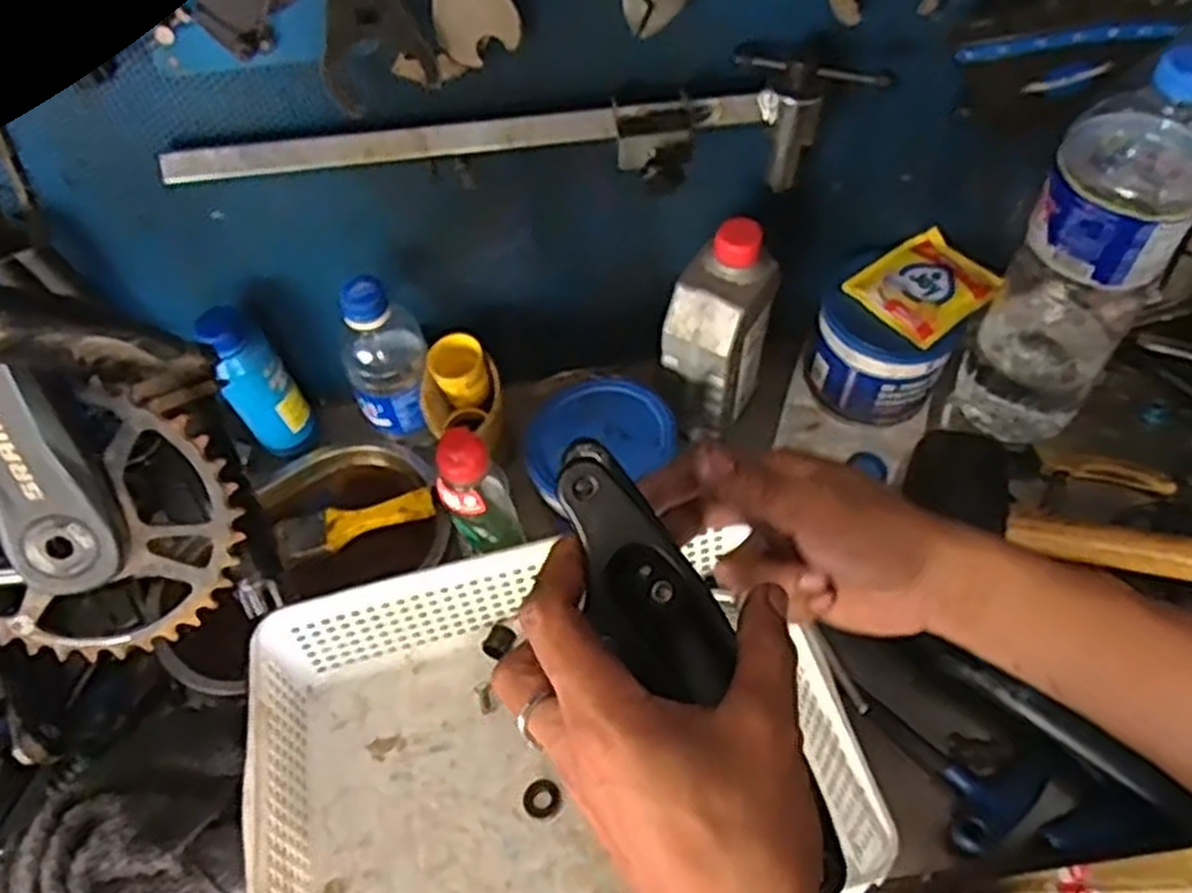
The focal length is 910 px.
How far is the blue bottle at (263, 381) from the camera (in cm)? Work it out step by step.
Endpoints: (209, 309), (300, 455)
Actual size ~ 13.0 cm
Size in pixels = sqrt((300 - 209)**2 + (455 - 309)**2) = 172 px
Distance from the camera = focal length * actual size / size in pixels = 910 * 13.0 / 172 = 68.8 cm
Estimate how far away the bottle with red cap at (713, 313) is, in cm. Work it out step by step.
Endpoints: (741, 216), (690, 436)
Actual size ~ 16.3 cm
Size in pixels = sqrt((741 - 690)**2 + (436 - 216)**2) = 226 px
Distance from the camera = focal length * actual size / size in pixels = 910 * 16.3 / 226 = 65.6 cm
